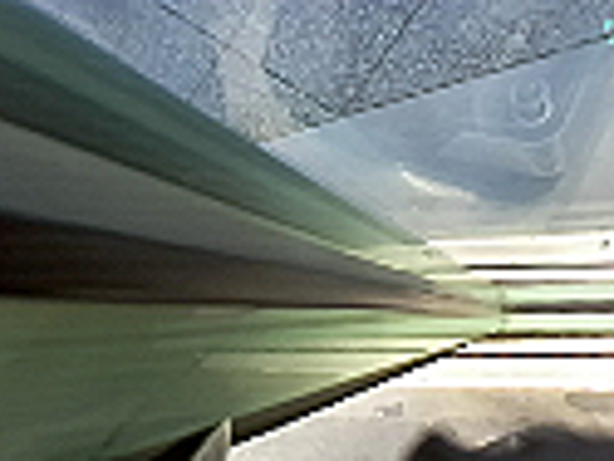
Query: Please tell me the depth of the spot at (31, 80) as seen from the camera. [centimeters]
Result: Its depth is about 11.4 centimeters.
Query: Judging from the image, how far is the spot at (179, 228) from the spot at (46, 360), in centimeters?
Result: I'd say 4.5 centimeters.
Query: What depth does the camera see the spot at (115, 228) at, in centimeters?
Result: It's 10.5 centimeters away.
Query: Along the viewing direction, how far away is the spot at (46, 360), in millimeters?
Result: It's roughly 103 millimeters from the lens.
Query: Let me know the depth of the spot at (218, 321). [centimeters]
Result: About 13.9 centimeters from the camera.
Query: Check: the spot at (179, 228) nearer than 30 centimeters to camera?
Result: Yes
